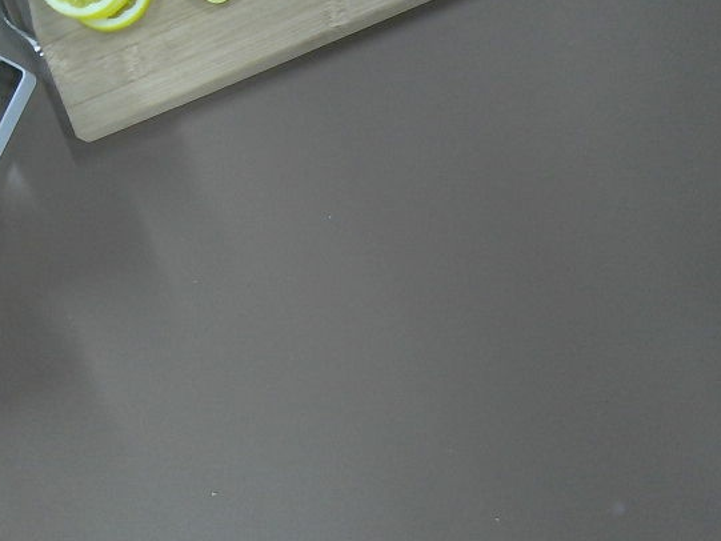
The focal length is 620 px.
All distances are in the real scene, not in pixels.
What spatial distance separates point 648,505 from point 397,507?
162mm

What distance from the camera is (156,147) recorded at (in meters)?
0.41

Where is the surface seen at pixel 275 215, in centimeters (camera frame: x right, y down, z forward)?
(-5.6, -3.6, 40.8)

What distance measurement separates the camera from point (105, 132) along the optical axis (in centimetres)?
40.1

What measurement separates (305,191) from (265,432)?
6.37 inches

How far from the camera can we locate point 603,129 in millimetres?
405

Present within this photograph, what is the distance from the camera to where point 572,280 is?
0.40 metres

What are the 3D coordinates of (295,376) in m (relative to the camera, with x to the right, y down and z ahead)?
(-0.043, 0.070, 0.407)

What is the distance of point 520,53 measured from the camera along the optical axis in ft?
1.33

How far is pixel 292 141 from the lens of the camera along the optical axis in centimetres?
40.8

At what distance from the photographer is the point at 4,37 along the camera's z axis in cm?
41.1

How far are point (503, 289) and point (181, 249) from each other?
0.21 meters

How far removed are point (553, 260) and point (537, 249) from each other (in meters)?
0.01

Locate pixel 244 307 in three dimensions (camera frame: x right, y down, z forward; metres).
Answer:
(-0.077, 0.024, 0.408)

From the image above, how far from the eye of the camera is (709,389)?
0.40 metres

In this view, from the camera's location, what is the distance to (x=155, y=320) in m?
0.41

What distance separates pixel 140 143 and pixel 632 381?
35.7cm

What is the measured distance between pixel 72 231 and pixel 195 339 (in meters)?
0.11
